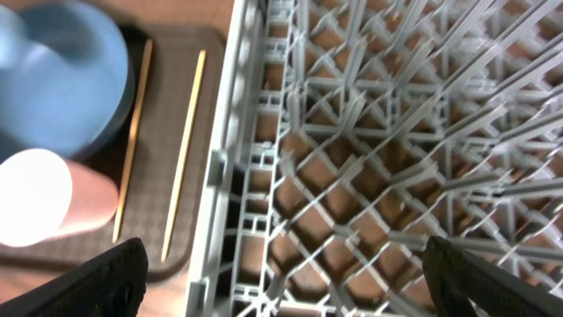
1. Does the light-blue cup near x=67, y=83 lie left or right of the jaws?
left
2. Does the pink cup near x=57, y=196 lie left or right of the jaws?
left
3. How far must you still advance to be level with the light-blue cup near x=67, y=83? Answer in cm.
about 28.3 cm
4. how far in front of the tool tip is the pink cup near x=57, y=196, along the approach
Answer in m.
about 0.123 m
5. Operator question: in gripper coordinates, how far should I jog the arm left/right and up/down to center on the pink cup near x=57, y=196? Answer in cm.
18.1 cm to the left, 5.4 cm down
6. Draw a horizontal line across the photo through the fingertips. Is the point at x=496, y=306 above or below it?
below
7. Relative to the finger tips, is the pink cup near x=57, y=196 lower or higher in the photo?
higher
